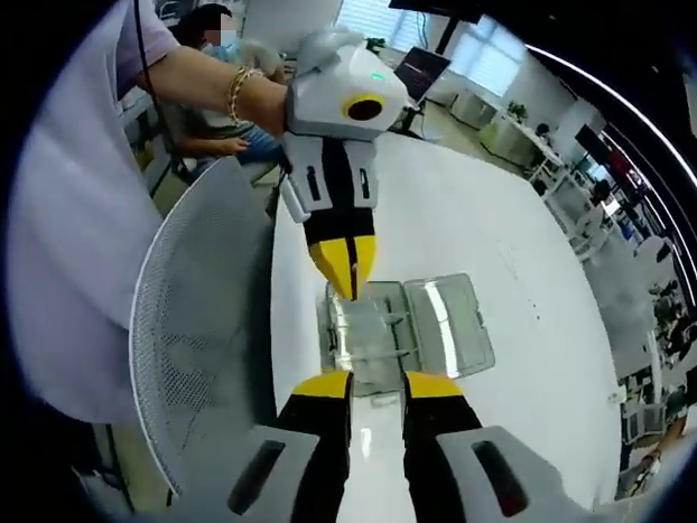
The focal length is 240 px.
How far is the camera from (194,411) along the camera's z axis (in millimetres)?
166

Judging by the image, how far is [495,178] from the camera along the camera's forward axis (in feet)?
2.695

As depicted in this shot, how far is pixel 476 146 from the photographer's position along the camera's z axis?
3.045 metres

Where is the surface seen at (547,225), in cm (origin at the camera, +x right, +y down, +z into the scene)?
(86.8, -16.8, 76.0)

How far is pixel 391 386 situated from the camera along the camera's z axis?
1.005 feet

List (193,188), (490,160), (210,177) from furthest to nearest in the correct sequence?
(490,160) > (210,177) > (193,188)

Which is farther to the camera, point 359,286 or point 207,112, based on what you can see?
point 207,112

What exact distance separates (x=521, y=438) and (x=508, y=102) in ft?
18.110

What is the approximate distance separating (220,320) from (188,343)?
68 millimetres

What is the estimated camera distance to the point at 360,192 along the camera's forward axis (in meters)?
0.176

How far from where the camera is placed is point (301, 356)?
0.308 metres

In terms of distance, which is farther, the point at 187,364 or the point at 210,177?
the point at 210,177

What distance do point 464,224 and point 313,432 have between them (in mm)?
611

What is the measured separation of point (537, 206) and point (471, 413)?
118.2 cm

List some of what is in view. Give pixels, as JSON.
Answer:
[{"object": "clear guide fixture", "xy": [407, 329]}]

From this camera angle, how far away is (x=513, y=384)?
338 mm

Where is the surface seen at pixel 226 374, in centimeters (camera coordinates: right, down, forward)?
(-16.7, 14.9, 26.1)

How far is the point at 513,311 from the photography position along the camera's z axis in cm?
43.9
